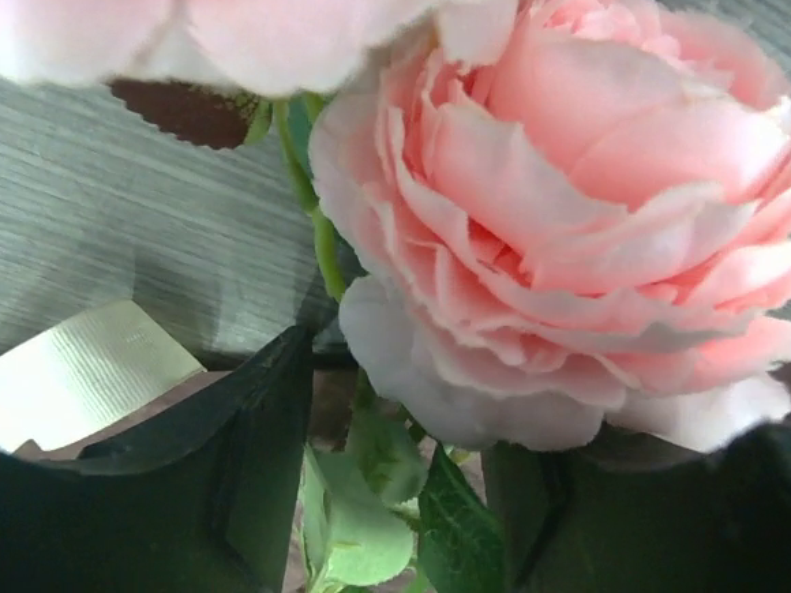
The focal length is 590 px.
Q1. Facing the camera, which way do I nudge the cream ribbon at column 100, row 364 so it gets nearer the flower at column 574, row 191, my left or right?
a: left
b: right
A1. a

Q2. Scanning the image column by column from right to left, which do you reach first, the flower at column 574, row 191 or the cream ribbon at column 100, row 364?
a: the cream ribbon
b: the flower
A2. b

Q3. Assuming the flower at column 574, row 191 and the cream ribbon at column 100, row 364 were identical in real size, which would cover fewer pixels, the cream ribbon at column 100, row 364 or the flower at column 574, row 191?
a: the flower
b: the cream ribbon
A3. b

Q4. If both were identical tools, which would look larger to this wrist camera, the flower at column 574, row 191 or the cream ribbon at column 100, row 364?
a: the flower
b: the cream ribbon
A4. a

